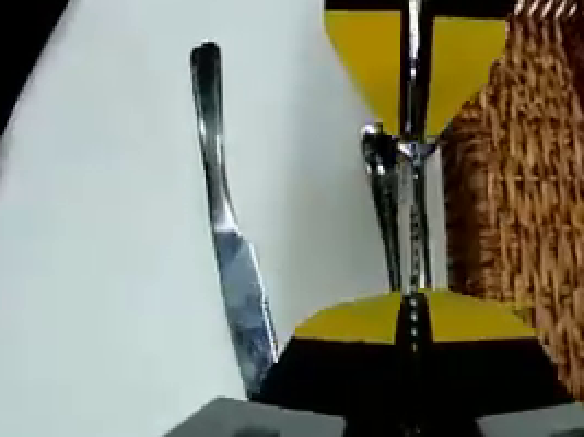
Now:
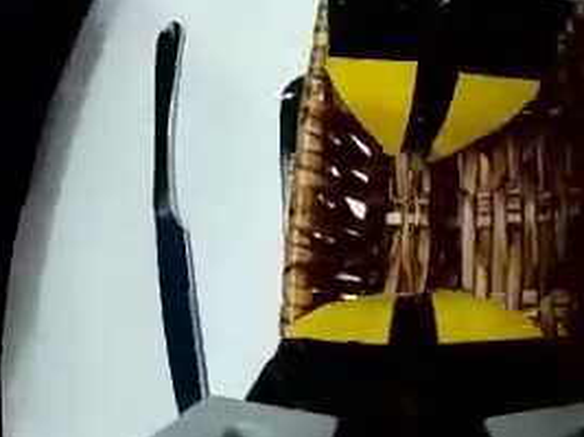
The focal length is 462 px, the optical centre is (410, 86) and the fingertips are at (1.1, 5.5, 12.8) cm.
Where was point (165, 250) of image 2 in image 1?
[228, 259]
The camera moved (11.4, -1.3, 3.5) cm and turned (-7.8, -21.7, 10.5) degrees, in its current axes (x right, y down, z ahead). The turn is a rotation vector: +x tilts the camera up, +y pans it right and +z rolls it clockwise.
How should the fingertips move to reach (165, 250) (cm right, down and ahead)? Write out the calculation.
In image 1: (228, 259)
Lens distortion: too large to triangulate
Depth by eye: about 17.2 cm
Right of the camera: about -10.7 cm
Down from the camera: about 7.2 cm
From the fingertips = (right, down, depth) - fingertips = (-10.7, 7.2, 17.2) - (1.1, 5.5, 12.8) = (-11.8, 1.7, 4.4) cm
Would closing now pinch that exact spot? no
